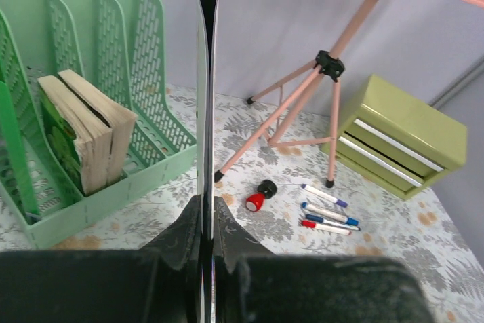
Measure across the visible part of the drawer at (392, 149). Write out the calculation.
True size ≈ 24.2 cm
Edge pixels: (350, 125), (433, 173)
Apparent size = √((433 - 350)² + (173 - 125)²) = 96 px
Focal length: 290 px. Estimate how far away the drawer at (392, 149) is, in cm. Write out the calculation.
Depth = focal length · true size / apparent size = 290 · 24.2 / 96 = 73.1 cm
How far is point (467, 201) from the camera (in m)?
0.816
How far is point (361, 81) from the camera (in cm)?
84.8
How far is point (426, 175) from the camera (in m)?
0.745
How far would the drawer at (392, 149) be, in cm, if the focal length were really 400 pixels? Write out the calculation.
Depth = focal length · true size / apparent size = 400 · 24.2 / 96 = 100.8 cm
